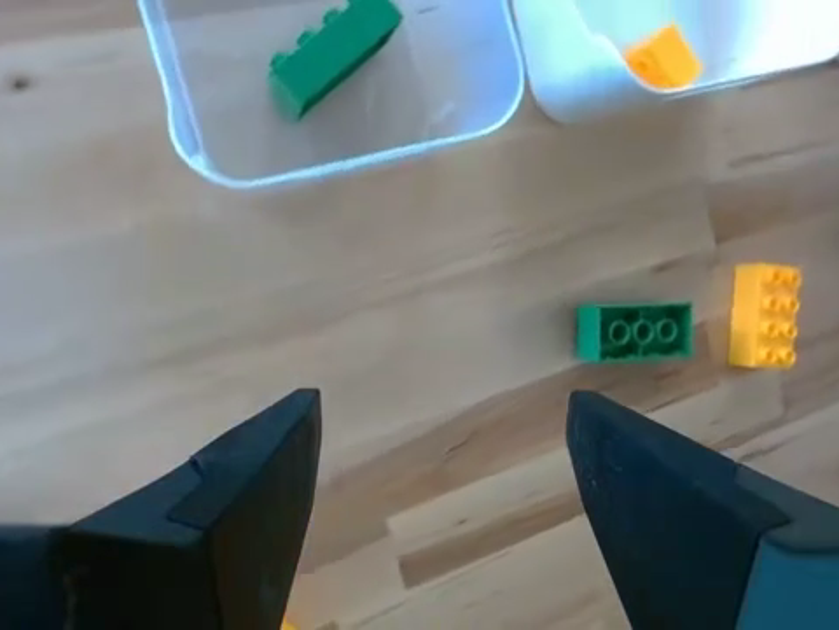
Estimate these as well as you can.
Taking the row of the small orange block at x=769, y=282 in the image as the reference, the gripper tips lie below it.
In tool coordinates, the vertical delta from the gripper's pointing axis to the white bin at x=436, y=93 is 6.6 cm up.
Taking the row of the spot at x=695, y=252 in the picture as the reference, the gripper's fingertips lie below it.
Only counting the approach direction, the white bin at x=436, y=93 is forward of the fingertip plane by 22.8 cm.
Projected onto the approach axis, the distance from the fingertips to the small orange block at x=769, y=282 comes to 23.9 cm.
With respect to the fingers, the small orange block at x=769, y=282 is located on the right.
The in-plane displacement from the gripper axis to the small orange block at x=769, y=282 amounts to 21.6 cm right and 4.1 cm down.
